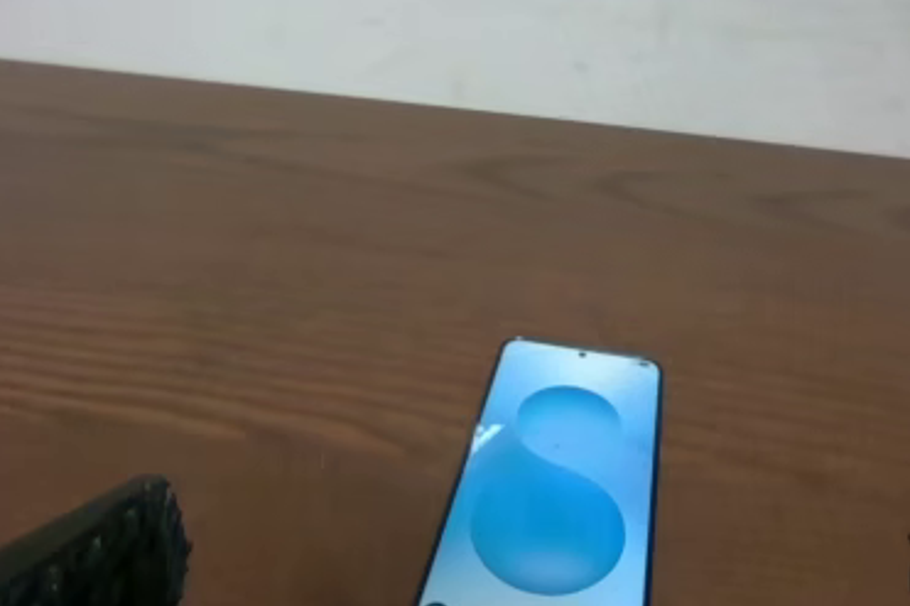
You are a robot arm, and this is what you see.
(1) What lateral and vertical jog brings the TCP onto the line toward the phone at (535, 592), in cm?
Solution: 1 left, then 14 down
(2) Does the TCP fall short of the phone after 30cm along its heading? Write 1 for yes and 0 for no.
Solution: 0
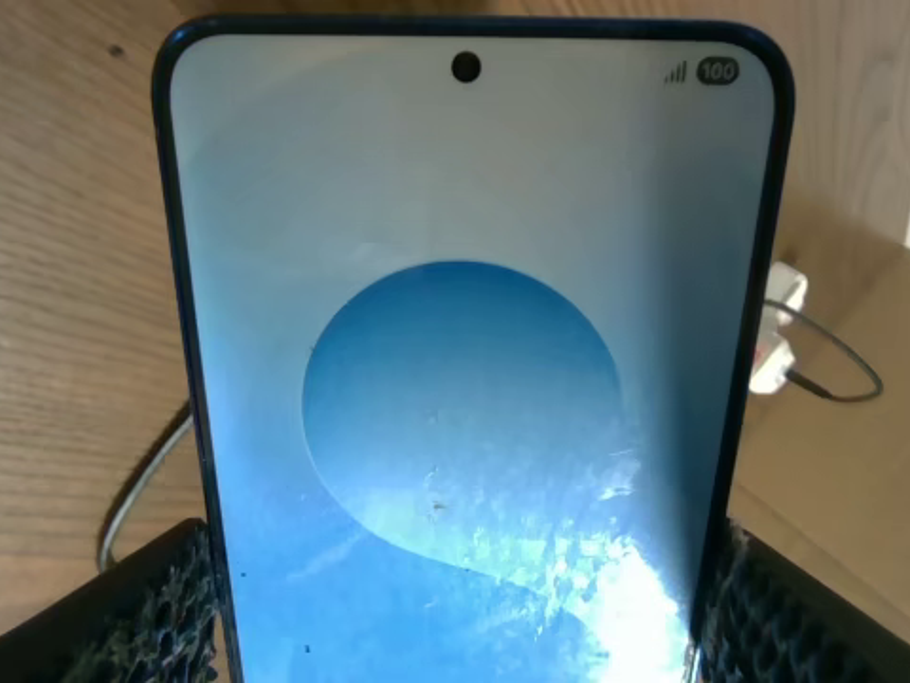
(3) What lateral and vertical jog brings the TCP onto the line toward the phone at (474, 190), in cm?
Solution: 0 right, then 6 up
